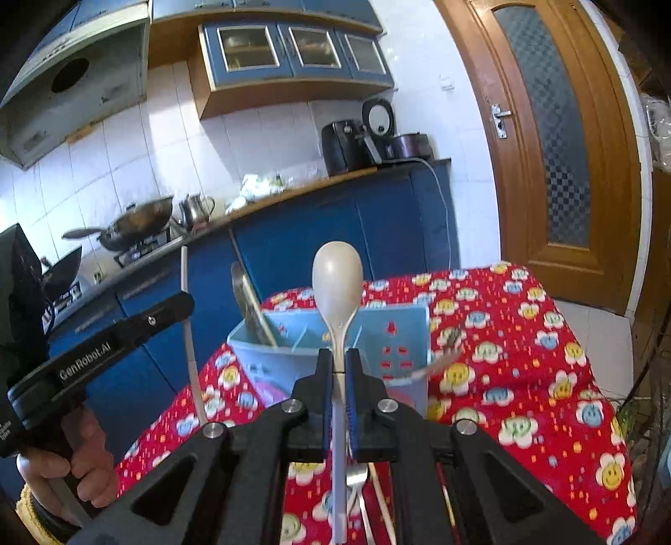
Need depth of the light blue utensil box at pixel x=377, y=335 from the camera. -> Somewhere near 248 mm.
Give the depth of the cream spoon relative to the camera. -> About 132 mm.
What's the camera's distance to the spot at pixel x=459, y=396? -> Somewhere near 244 mm.
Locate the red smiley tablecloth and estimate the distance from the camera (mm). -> x=524, y=377, 214 mm
